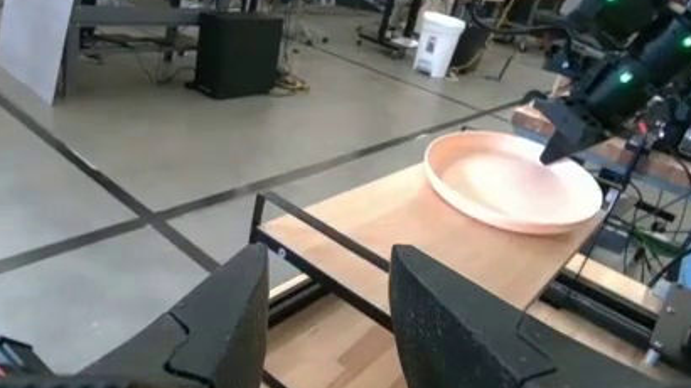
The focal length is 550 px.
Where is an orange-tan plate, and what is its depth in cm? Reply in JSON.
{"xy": [524, 196], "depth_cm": 63.1}
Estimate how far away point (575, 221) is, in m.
0.554
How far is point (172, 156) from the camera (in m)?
2.953
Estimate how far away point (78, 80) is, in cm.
372.5
